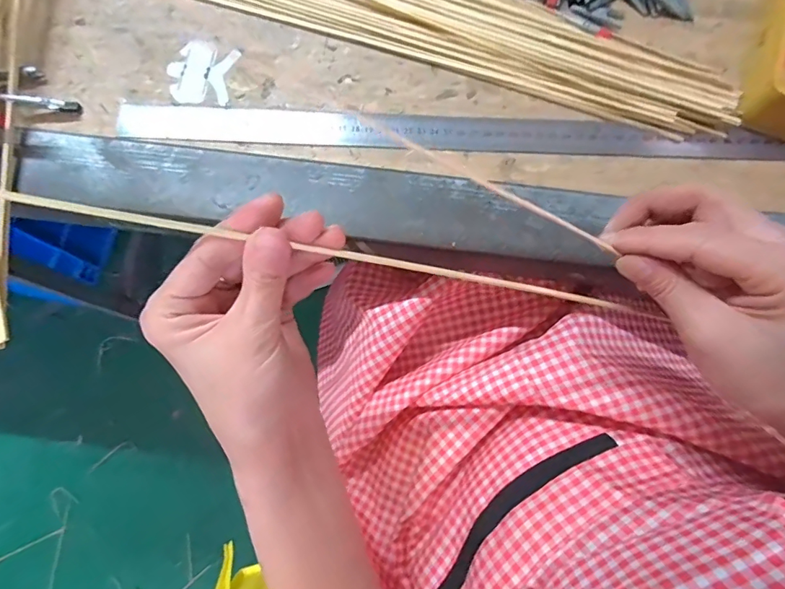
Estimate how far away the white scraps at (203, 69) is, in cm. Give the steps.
Edges: (167, 67), (232, 67)
True size ≈ 5.1 cm
Size in the image = 232 - 167 = 65 px
Focal length ≈ 460 px
Distance = focal length * true size / size in the image = 460 * 5.1 / 65 = 36.1 cm
